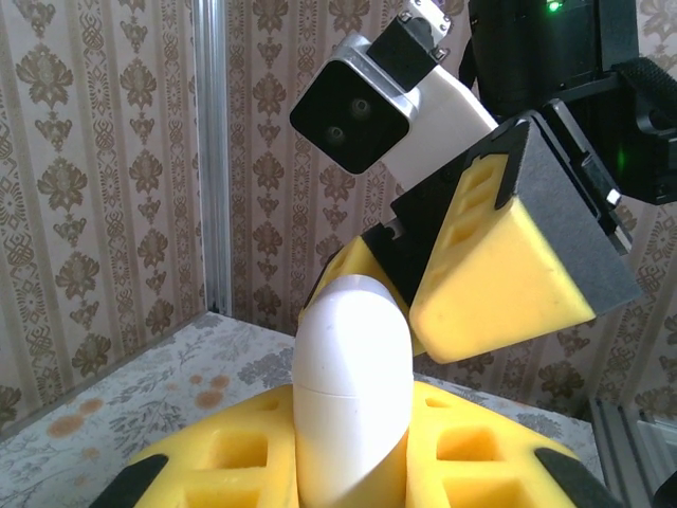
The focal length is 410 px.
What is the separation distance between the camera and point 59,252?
572 millimetres

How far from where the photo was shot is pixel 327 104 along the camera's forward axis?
16.4 centimetres

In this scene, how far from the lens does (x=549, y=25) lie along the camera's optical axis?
0.18 meters

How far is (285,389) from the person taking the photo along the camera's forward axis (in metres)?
0.09

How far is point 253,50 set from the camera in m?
0.72

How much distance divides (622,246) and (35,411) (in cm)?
72.6

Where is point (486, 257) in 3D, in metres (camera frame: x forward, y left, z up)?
(0.094, -0.033, -0.001)

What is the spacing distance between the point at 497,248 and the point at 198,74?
781mm

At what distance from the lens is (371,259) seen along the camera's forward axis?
0.560 ft

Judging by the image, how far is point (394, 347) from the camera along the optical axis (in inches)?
2.64

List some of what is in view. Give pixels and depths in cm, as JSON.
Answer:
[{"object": "case", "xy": [352, 386], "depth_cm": 6.3}]

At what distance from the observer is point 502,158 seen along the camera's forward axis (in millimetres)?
116

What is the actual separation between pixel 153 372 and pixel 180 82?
490 millimetres

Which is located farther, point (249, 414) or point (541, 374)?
point (541, 374)

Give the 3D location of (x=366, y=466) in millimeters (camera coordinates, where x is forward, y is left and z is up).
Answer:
(62, -4, -32)

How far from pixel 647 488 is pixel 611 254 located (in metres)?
0.58

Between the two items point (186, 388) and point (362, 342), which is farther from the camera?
point (186, 388)

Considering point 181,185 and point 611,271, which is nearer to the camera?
point 611,271
